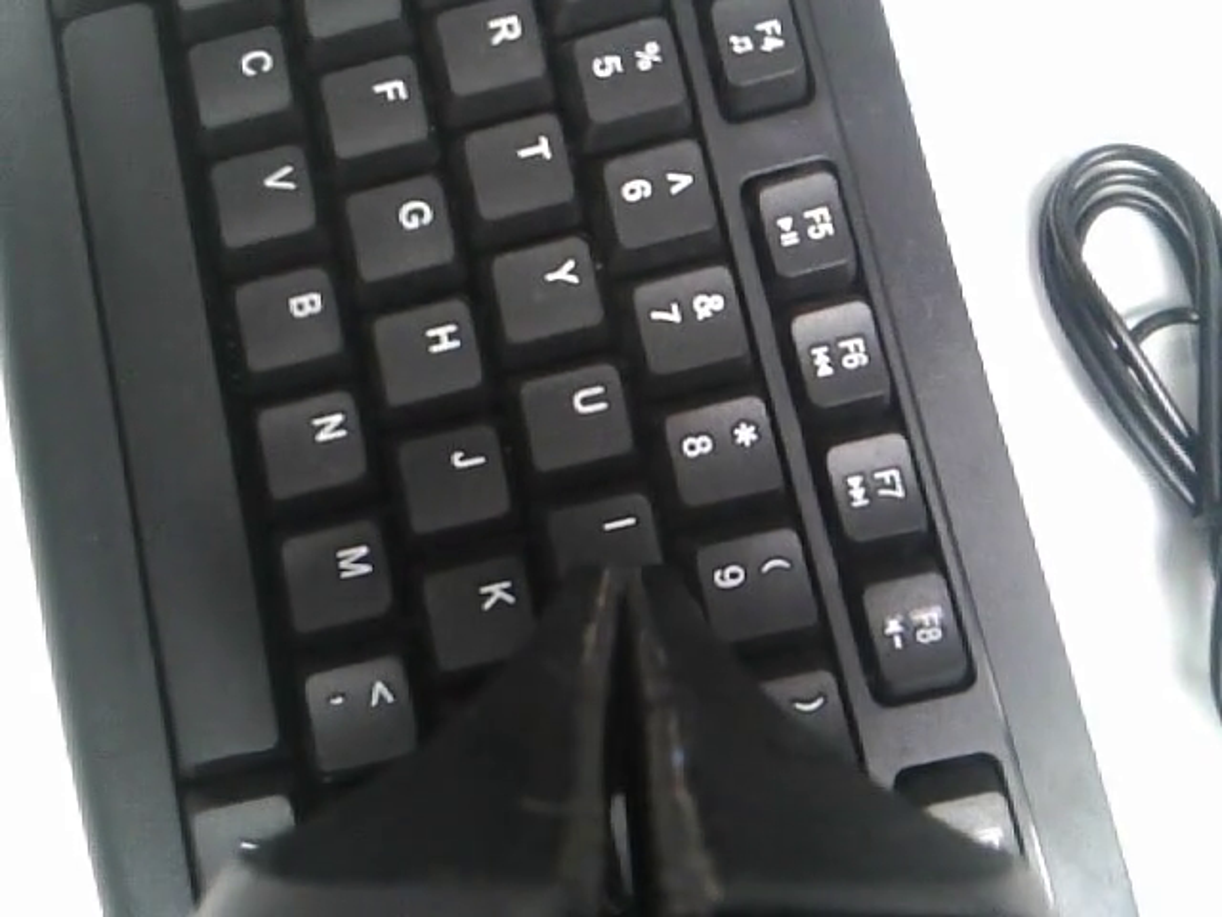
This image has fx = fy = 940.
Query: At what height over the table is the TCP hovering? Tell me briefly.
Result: The tips are 1.1 in up.
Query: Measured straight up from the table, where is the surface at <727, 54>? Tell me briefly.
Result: It's 0.9 in up.
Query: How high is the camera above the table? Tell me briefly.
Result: The camera is at 6.0 in.
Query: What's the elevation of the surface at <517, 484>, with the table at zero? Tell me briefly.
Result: Its height is 0.7 in.
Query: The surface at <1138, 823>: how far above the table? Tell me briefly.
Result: It's 0.0 in up.
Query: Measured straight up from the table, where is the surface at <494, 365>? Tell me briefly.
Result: It's 0.7 in up.
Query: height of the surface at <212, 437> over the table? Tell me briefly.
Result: It's 0.7 in up.
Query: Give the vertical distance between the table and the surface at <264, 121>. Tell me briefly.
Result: Its height is 0.8 in.
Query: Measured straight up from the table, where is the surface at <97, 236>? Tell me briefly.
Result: Its height is 0.7 in.
